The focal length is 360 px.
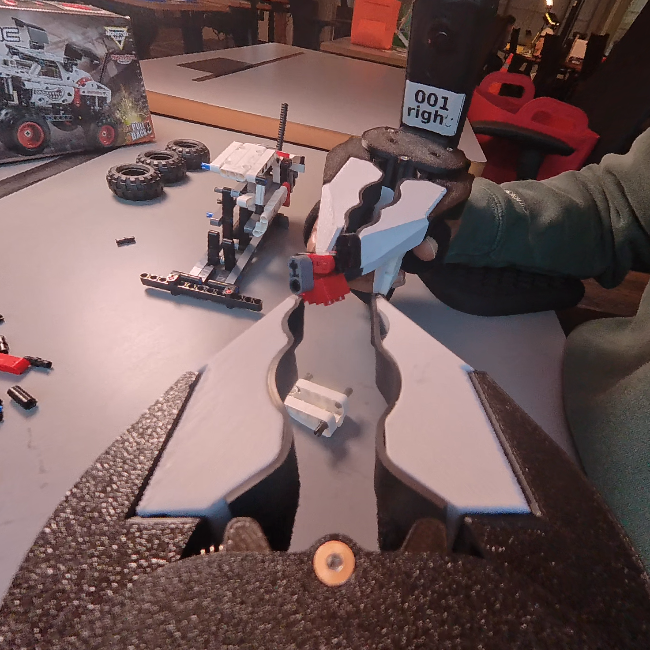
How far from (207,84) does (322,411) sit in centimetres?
80.4

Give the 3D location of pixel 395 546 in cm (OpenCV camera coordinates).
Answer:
(3.6, 11.3, 17.4)

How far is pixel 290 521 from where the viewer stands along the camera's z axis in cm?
17.9

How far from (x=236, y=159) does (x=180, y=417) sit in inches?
11.63

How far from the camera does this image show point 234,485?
67 mm

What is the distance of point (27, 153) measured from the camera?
45.6cm

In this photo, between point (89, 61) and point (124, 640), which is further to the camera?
point (89, 61)

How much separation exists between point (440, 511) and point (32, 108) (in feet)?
1.935

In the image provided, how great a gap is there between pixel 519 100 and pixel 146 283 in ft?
3.662

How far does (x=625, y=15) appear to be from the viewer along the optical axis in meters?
4.499

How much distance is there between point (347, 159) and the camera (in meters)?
0.228

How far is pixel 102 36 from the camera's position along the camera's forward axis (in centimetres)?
46.1

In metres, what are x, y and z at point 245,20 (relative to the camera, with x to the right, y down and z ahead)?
(-0.754, -2.937, 3.628)

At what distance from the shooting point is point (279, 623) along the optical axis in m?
0.045

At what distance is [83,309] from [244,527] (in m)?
0.284

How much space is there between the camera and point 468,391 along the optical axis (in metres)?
0.086

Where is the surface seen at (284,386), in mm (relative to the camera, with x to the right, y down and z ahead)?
(-11, 18, 102)

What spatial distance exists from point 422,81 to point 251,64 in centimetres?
101.8

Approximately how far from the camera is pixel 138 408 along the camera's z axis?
222mm
